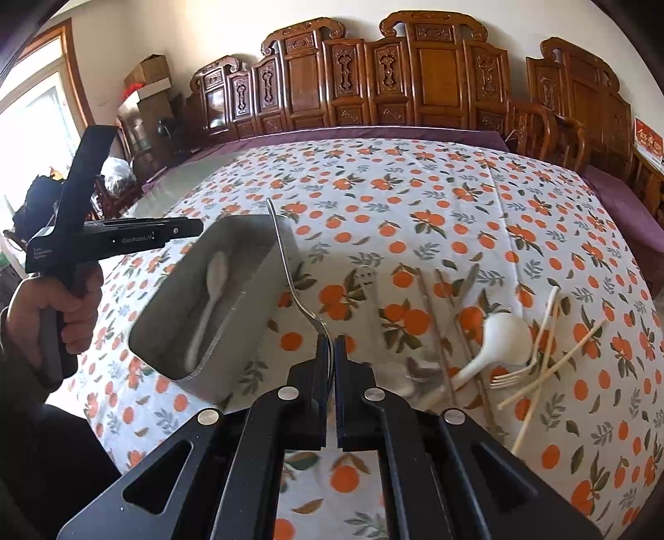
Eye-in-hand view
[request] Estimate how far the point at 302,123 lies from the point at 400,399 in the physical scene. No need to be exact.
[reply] About 149cm
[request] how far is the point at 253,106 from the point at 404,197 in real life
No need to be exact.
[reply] About 144cm
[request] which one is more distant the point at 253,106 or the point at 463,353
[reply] The point at 253,106
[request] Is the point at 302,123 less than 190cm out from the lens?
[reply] Yes
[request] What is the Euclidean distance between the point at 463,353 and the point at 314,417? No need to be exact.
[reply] About 17cm
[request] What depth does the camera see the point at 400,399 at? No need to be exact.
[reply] About 8cm
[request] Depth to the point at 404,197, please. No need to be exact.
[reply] About 36cm
